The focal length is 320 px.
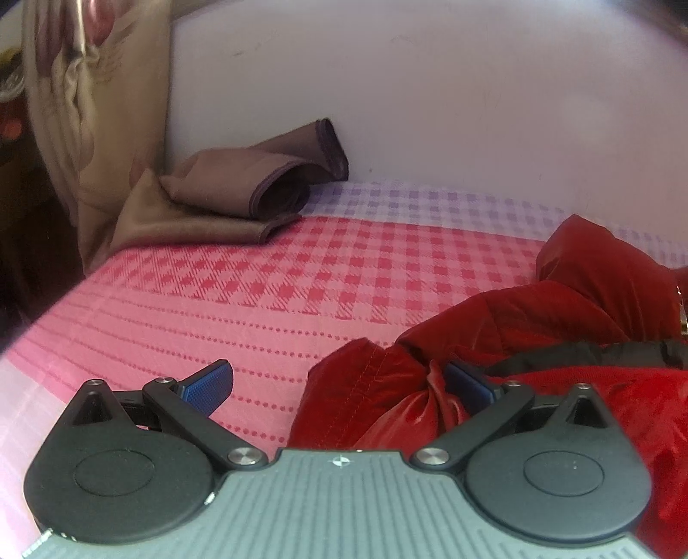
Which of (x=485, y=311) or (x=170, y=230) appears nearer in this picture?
(x=485, y=311)

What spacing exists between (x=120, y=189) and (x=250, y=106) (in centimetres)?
25.8

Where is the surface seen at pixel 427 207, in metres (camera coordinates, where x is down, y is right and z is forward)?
(-0.100, 0.102, 0.367)

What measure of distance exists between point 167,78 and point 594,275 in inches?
25.12

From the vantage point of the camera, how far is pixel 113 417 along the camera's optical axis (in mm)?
65

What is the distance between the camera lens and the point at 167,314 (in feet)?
0.755

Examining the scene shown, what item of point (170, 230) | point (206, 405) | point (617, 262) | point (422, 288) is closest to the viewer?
point (206, 405)

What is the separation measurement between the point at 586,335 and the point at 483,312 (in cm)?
6.9

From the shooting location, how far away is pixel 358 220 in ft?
1.135

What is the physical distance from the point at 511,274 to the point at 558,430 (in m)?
0.228

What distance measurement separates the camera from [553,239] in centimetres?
20.7

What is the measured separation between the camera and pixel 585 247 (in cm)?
16.7

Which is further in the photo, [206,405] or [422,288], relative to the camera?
[422,288]

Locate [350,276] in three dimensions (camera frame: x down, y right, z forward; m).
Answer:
(-0.012, 0.006, 0.264)

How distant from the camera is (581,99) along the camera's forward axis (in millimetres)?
254

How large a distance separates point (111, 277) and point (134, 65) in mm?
367

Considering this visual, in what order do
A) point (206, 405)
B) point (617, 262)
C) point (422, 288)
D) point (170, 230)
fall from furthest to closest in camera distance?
1. point (170, 230)
2. point (422, 288)
3. point (617, 262)
4. point (206, 405)

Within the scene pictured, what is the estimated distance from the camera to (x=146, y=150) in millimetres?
445

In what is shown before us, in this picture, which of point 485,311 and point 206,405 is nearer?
point 206,405

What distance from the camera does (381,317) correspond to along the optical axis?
22.3 cm

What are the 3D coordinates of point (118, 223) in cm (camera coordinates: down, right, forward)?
(-9.4, -31.3, 36.0)

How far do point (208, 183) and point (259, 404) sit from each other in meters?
0.287

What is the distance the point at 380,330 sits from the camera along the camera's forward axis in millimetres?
213
